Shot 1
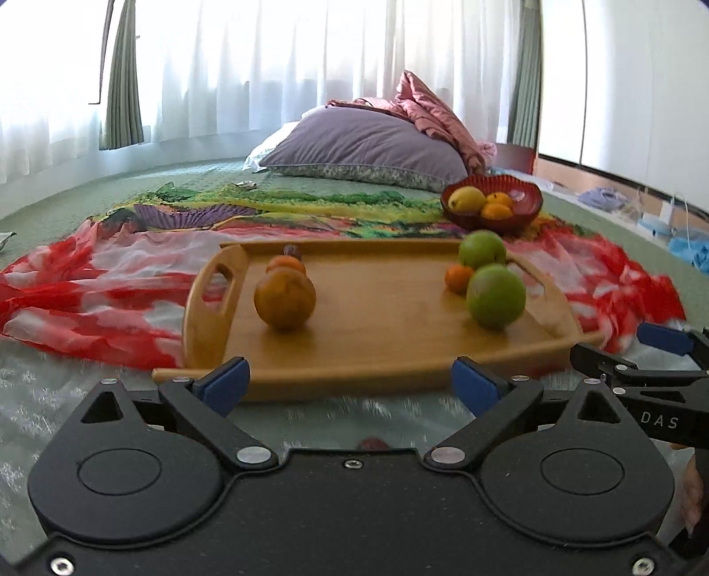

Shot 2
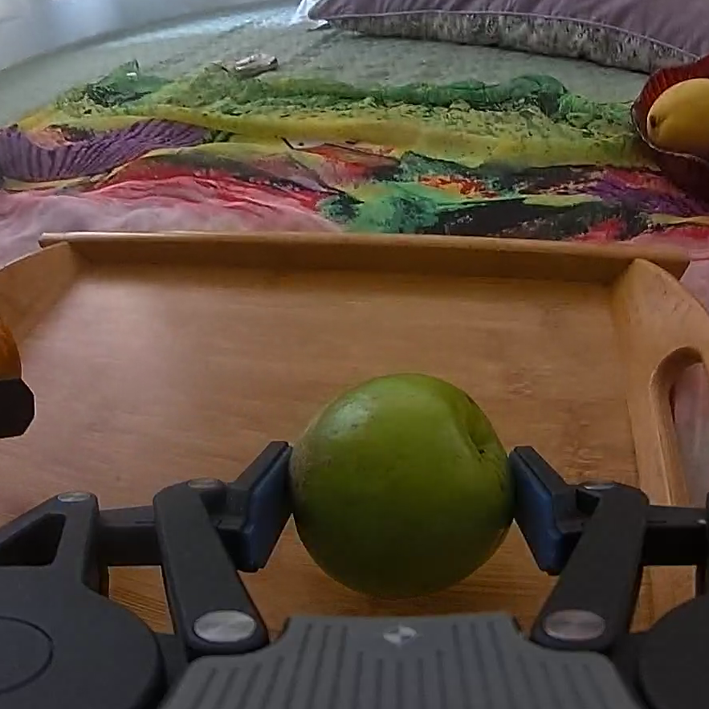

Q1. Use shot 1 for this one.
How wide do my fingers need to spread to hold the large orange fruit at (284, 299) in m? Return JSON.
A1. {"estimate_m": 0.050}

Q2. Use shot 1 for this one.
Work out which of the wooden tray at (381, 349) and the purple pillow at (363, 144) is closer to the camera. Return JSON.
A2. {"estimate": "wooden tray"}

